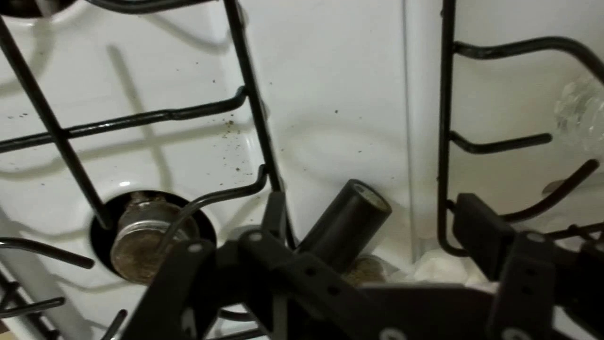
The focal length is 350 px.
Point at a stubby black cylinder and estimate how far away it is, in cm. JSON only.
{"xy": [355, 215], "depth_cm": 24.7}
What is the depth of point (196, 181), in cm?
27.6
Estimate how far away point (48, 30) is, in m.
0.215
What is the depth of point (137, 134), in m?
0.254
